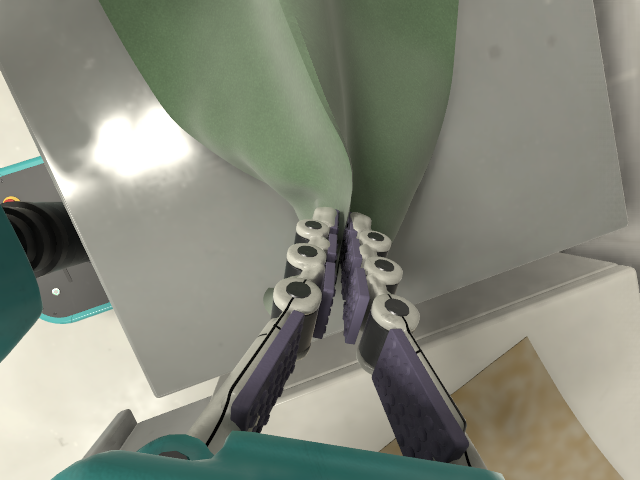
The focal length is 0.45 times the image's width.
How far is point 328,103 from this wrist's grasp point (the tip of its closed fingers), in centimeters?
7.3

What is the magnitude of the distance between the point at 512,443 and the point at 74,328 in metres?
1.383

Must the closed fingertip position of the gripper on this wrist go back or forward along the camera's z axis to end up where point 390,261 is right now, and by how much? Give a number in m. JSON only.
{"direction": "back", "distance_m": 0.031}

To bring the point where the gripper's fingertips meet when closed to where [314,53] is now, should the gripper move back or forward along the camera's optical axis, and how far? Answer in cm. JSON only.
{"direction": "forward", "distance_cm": 2.0}

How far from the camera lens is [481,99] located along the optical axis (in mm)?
311

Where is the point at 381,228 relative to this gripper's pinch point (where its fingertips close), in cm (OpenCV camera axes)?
(3.2, -1.0, 5.4)

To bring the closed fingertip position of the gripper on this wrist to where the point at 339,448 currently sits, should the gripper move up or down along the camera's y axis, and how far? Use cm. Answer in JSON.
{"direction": "down", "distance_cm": 3.0}

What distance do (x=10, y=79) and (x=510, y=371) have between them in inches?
23.21

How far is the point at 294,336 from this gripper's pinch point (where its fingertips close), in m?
0.075

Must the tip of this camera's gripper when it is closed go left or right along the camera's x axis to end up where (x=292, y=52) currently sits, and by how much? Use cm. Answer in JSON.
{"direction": "left", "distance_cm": 2.5}

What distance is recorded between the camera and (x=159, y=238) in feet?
0.971

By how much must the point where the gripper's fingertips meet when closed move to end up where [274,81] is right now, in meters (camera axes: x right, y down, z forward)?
(-0.042, -0.113, 0.061)

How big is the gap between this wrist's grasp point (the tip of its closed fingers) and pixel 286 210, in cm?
16.5

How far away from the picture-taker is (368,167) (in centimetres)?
22.7

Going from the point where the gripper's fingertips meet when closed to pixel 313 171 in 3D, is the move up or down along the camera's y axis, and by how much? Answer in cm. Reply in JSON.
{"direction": "up", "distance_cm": 4.3}

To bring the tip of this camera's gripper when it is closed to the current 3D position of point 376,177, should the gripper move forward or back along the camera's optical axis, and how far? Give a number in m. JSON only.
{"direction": "forward", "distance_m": 0.077}

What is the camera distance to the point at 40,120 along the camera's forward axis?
27.1cm

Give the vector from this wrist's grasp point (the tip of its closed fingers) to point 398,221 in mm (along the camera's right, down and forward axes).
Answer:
(51, -16, 82)

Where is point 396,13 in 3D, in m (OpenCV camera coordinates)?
(0.073, -0.216, 0.286)

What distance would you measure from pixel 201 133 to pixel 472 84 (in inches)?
10.74
